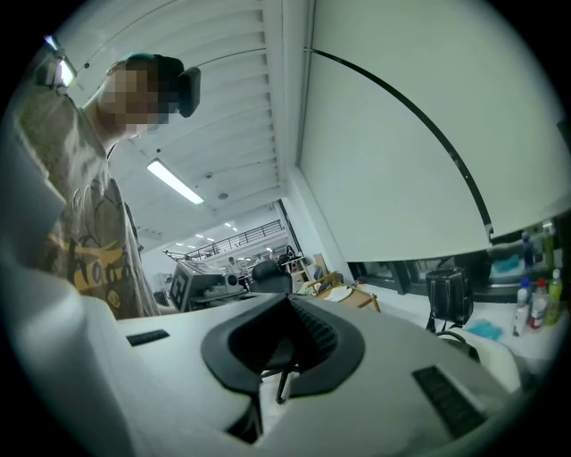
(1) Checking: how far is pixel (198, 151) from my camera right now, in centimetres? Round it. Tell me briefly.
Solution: Along the camera's viewing axis, pixel (198, 151) is 156 centimetres out.
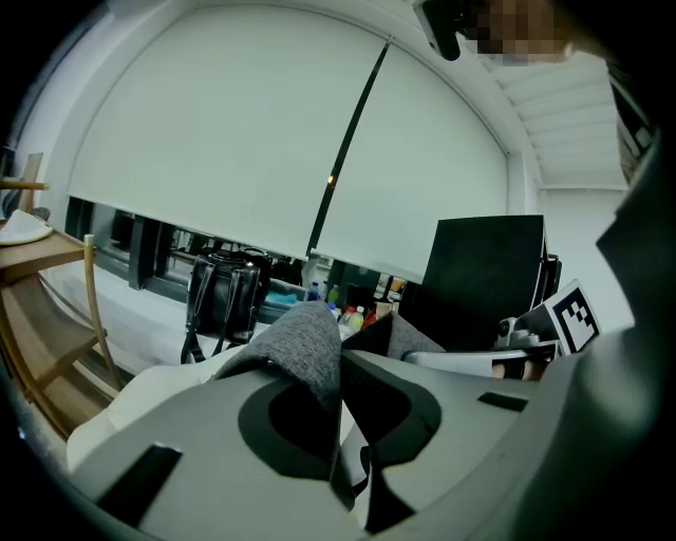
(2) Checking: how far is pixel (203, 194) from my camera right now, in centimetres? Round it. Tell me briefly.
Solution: Along the camera's viewing axis, pixel (203, 194) is 46 centimetres out.
